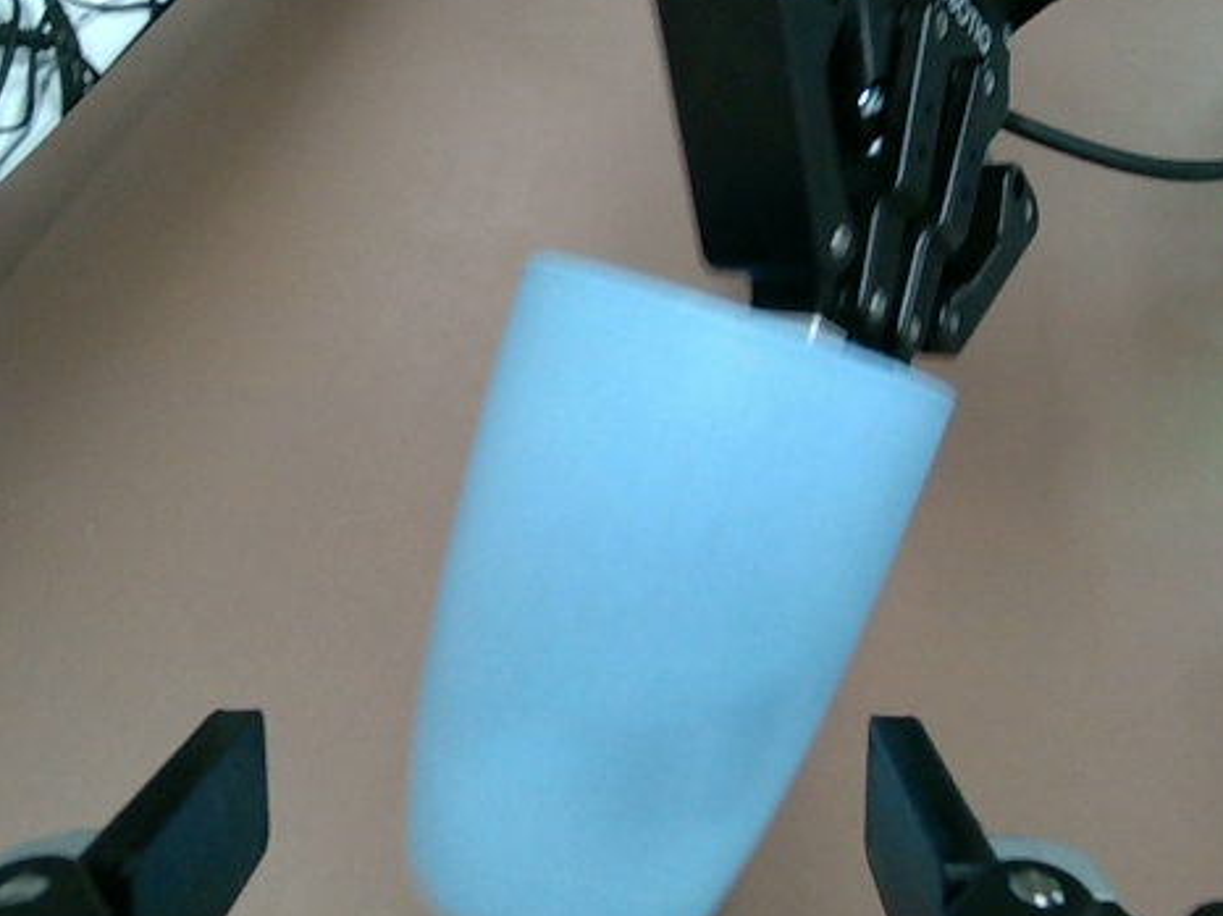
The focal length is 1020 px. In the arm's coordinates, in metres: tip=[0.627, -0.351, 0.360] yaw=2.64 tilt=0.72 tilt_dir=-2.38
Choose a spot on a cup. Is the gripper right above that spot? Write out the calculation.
Cup: pixel (667, 683)
Going straight down, the gripper lands at: (568, 738)
Gap right in the image ≈ 0.013 m
Gap up in the image ≈ 0.005 m
Image right, in the arm's axes = (cos(yaw), sin(yaw)) = (cos(2.64), sin(2.64)) = (-0.877, 0.481)
Image up, in the arm's axes = (-sin(yaw), cos(yaw)) = (-0.481, -0.877)
Move = gap right × image right + gap up × image up = 0.013 × (-0.877, 0.481) + 0.005 × (-0.481, -0.877) = (-0.014, 0.002) m
Target = tip + move = (0.627, -0.351) + (-0.014, 0.002) = (0.613, -0.349) m
Distance to move = √((-0.014)² + 0.002²) = 0.014 m
Lined up (within 0.02 m)? 0.014 < 0.02, so yes
